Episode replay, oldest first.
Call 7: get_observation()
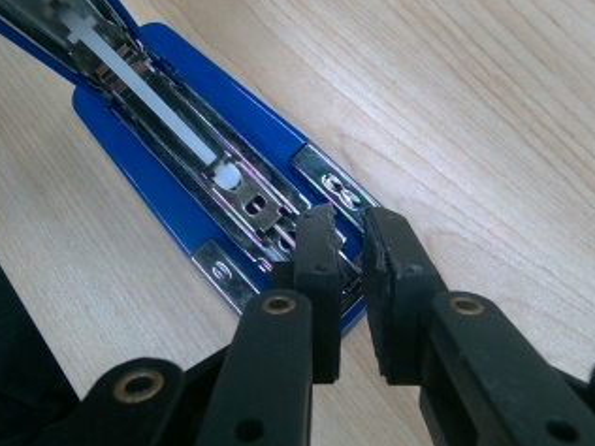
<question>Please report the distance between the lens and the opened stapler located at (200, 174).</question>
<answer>Approx. 4.9 inches.</answer>
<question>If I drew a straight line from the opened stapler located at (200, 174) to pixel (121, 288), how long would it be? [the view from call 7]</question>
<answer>Approx. 2.2 inches.</answer>
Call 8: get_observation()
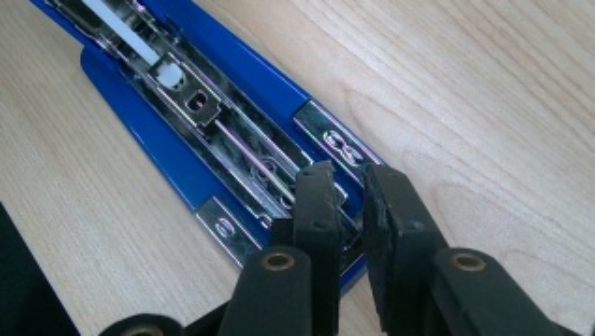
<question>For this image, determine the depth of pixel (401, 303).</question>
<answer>Approx. 2.9 inches.</answer>
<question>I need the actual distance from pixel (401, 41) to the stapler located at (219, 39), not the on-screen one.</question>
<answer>Approx. 2.6 inches.</answer>
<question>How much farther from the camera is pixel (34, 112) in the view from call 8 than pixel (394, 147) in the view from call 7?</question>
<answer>1.1 inches.</answer>
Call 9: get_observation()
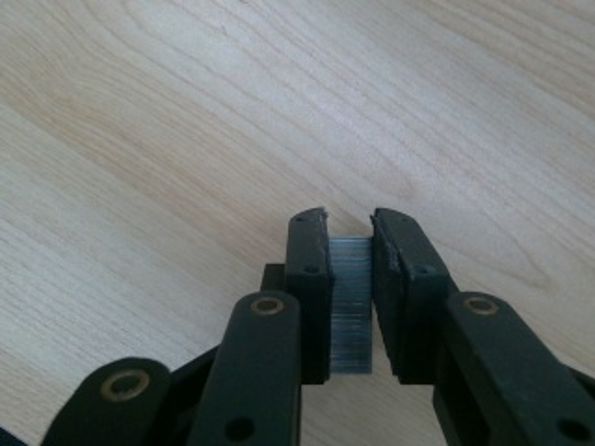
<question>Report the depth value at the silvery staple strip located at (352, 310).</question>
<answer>Approx. 3.7 inches.</answer>
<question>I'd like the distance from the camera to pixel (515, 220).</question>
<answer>Approx. 4.6 inches.</answer>
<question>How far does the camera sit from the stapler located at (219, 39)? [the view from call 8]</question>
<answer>Approx. 5.9 inches.</answer>
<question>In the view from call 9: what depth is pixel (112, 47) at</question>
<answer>Approx. 4.8 inches.</answer>
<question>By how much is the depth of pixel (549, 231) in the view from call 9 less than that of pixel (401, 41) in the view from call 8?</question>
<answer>1.2 inches.</answer>
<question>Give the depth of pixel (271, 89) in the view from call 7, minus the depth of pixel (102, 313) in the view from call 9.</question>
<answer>1.3 inches.</answer>
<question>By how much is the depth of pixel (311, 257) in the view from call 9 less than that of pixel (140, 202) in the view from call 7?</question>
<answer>2.9 inches.</answer>
